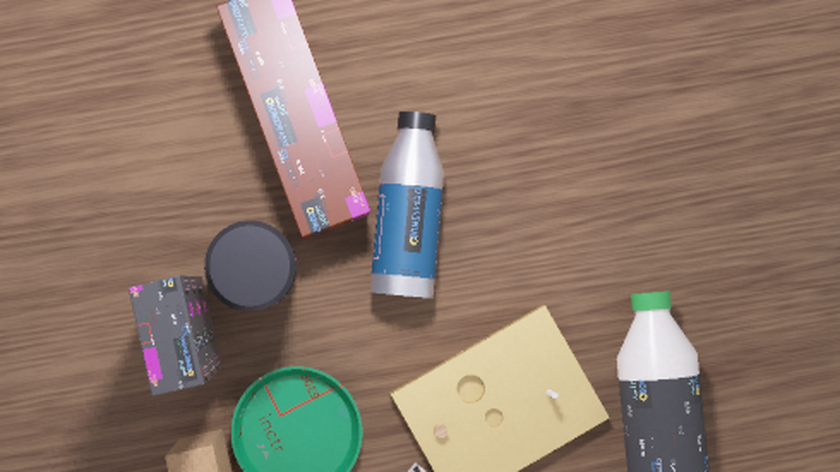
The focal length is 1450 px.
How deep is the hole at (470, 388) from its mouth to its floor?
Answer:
0.010 m
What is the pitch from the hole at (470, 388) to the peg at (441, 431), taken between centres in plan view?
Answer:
0.040 m
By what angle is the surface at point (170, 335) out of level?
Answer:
0°
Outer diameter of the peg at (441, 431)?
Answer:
0.010 m
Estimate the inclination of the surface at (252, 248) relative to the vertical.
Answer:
90°
